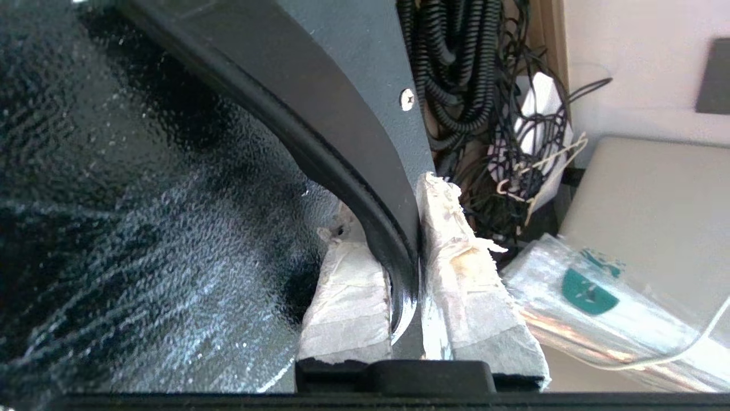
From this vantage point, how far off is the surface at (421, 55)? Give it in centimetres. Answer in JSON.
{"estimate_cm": 50.5}
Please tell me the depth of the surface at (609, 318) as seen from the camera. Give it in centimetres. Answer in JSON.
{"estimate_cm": 58.2}
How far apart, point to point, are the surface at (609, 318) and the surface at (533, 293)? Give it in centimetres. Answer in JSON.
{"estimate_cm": 11.7}
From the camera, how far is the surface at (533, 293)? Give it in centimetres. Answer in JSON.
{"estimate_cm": 61.3}
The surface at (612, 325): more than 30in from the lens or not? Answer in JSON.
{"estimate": false}
